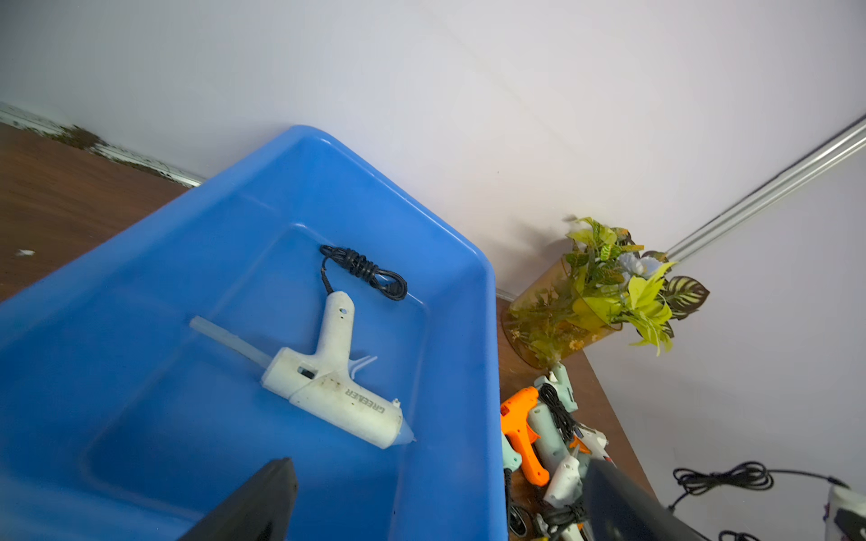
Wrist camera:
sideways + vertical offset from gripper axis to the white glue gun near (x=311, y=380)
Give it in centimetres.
left by 11.3 centimetres / down by 10.6 centimetres
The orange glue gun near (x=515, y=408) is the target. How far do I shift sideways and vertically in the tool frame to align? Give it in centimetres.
right by 12.2 centimetres / down by 25.8 centimetres
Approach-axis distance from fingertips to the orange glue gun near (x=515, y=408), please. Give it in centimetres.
26.7 centimetres
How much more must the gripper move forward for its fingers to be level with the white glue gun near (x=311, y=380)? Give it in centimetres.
15.4 centimetres
